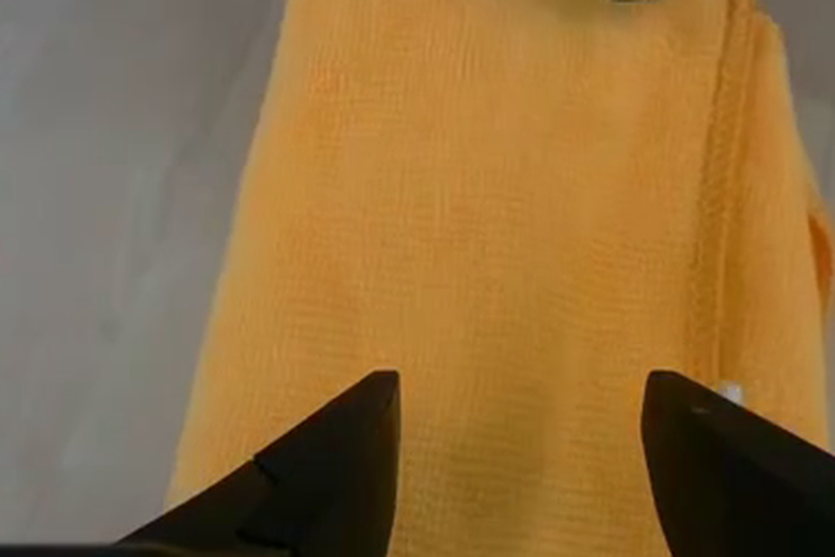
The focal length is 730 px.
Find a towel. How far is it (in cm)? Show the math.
Pixel: (531, 229)
Endpoints: (219, 286), (825, 310)
Size in pixels = √((825 − 219)² + (310 − 286)²) = 606 px
Actual size ≈ 11.7 cm
Distance from the camera = focal length × actual size ÷ size in pixels = 730 × 11.7 ÷ 606 = 14.1 cm
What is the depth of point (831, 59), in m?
0.18
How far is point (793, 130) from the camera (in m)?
0.15
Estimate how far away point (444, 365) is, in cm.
13.4
